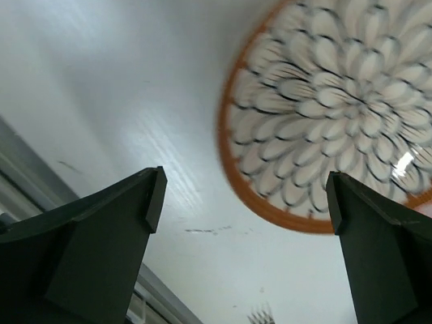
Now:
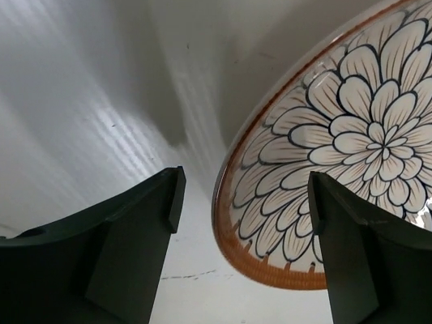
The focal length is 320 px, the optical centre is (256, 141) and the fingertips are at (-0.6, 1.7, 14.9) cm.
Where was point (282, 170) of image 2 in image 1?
[276, 120]
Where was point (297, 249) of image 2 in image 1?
[296, 197]
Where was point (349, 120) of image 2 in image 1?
[326, 75]
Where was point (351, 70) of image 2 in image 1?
[315, 29]
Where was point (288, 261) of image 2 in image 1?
[287, 205]
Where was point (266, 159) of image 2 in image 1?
[260, 107]
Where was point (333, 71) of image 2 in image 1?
[300, 30]
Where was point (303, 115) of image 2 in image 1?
[285, 69]
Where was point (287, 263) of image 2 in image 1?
[287, 207]
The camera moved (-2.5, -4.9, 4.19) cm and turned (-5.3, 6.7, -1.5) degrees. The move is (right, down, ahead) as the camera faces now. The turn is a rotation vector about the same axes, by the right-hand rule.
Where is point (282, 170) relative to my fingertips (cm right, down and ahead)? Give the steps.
In image 1: (276, 120)
Lens distortion: small
Corrected for the turn = (276, 120) rotated by (5.3, -6.7, 1.5) degrees = (239, 90)
Parallax in y = 90 - 170 = -80 px
Pixels from centre = 90 - 141 = -51 px
Depth = (focal length × move down - pixels from centre × move ahead) / parallax = (320 × (-4.9) - (-51) × 4.19) / (-80) = (-1568 - (-213.69)) / (-80) = -1354.31 / (-80) = 16.9 cm
Right of the camera = (x - centre x) × depth / focal length = (282 - 256) × 16.9 / 320 = 1.4 cm
Down from the camera = (y - centre y) × depth / focal length = (170 - 141) × 16.9 / 320 = 1.5 cm
Offset = (right, down, depth) - fingertips = (1.4, 1.5, 16.9) - (-0.6, 1.7, 14.9) = (2.0, -0.2, 2.0) cm
Between the fingers? maybe
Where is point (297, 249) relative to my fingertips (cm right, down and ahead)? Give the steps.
In image 1: (296, 197)
Lens distortion: small
Corrected for the turn = (296, 197) rotated by (5.3, -6.7, 1.5) degrees = (257, 167)
Parallax in y = 167 - 249 = -82 px
Pixels from centre = 167 - 141 = 26 px
Depth = (focal length × move down - pixels from centre × move ahead) / parallax = (320 × (-4.9) - 26 × 4.19) / (-82) = (-1568 - 108.94) / (-82) = -1676.94 / (-82) = 20.5 cm
Right of the camera = (x - centre x) × depth / focal length = (297 - 256) × 20.5 / 320 = 2.6 cm
Down from the camera = (y - centre y) × depth / focal length = (249 - 141) × 20.5 / 320 = 6.9 cm
Offset = (right, down, depth) - fingertips = (2.6, 6.9, 20.5) - (-0.6, 1.7, 14.9) = (3.2, 5.2, 5.6) cm
Between the fingers? no
